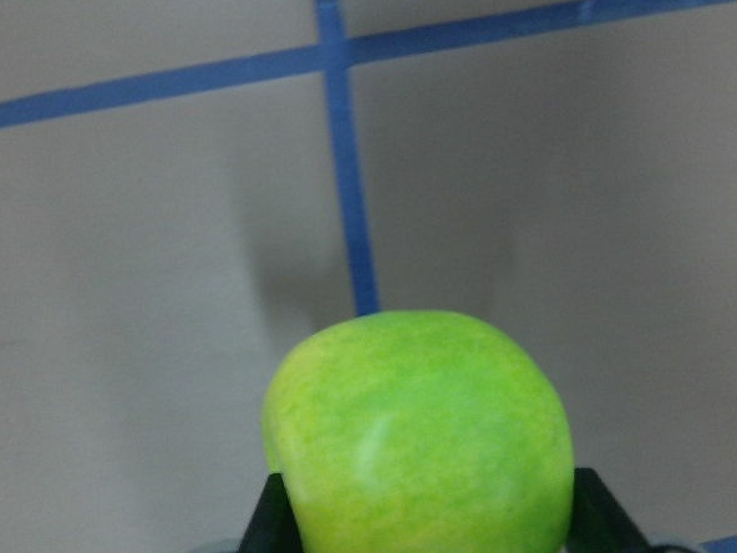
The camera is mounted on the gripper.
closer to viewer the lime green round apple at (418, 449) vs pixel (120, 313):
the lime green round apple at (418, 449)
pixel (326, 192) camera distance:
0.230 m
pixel (677, 279)–the lime green round apple at (418, 449) distance:
0.158 m
distance camera to pixel (259, 445):
0.242 m
pixel (677, 279) depth:
0.241 m
depth reading for pixel (494, 366):
0.161 m
pixel (474, 153) distance from viewpoint:
0.231 m
distance between pixel (326, 192) and pixel (494, 366):
0.105 m
